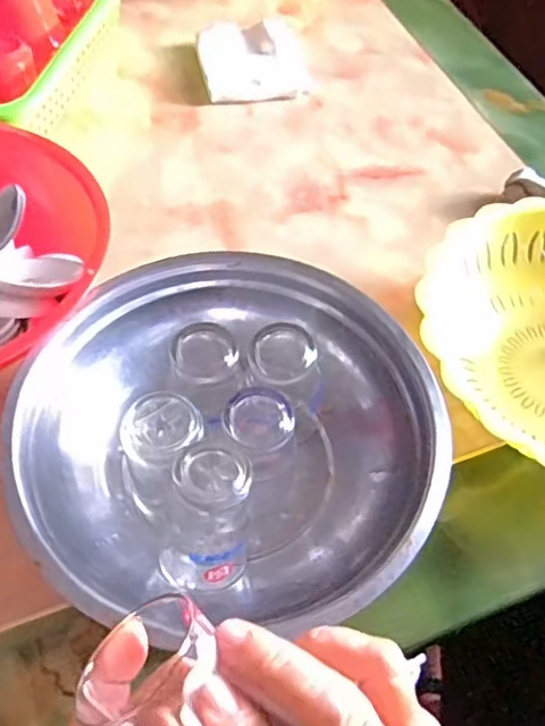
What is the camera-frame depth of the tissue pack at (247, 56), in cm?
70.7
